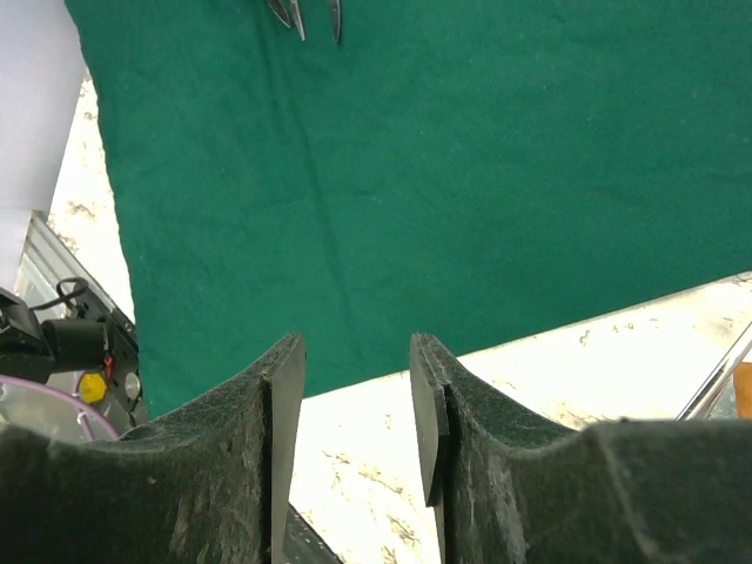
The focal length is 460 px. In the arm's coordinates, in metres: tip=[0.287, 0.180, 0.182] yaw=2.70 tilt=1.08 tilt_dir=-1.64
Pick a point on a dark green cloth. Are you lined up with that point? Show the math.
Dark green cloth: pixel (482, 175)
Going straight down, the gripper lands at: (514, 331)
Offset right in the image ≈ -0.017 m
Offset up in the image ≈ 0.101 m
Image right, in the arm's axes = (cos(yaw), sin(yaw)) = (cos(2.70), sin(2.70)) = (-0.904, 0.427)
Image up, in the arm's axes = (-sin(yaw), cos(yaw)) = (-0.427, -0.904)
Move = offset right · image right + offset up · image up = -0.017 · (-0.904, 0.427) + 0.101 · (-0.427, -0.904) = (-0.028, -0.099) m
New position = tip + move = (0.287, 0.180) + (-0.028, -0.099) = (0.259, 0.081) m
Distance to move = √((-0.028)² + (-0.099)²) = 0.103 m
Lined up (within 0.02 m)? 0.103 ≥ 0.02, so no
